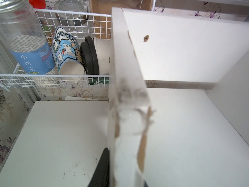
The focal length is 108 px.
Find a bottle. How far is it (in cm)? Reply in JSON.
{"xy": [29, 52], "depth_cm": 17.6}
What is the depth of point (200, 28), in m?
0.12
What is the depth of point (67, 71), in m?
0.21
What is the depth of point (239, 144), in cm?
13.6
